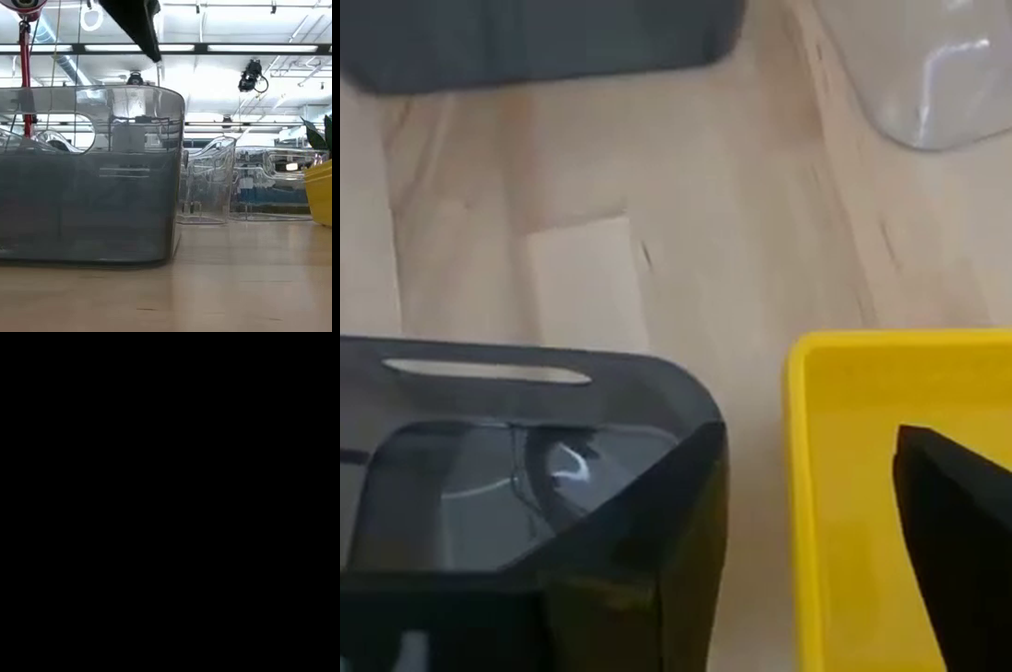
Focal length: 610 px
gripper lateral delta to the dark grey basket at (451, 448): 12 cm to the left.
the dark grey basket at (451, 448) depth: 22 cm.
the dark grey basket at (451, 448) vertical alignment error from the gripper axis, hand camera: 6 cm down.
